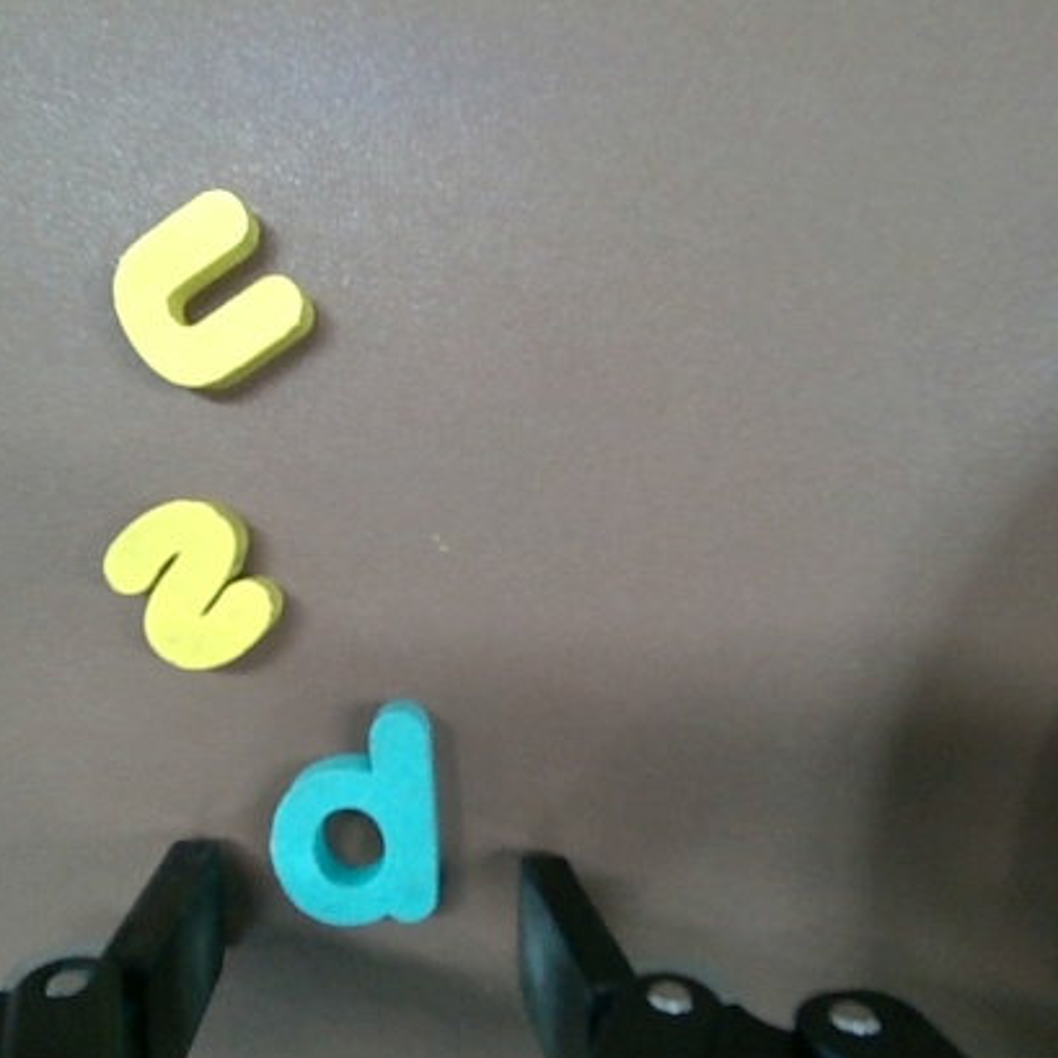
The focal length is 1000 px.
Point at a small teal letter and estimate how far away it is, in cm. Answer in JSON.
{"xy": [384, 785], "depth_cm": 14.6}
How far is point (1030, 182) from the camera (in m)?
0.140
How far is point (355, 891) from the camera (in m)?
0.147
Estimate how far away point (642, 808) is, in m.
0.150
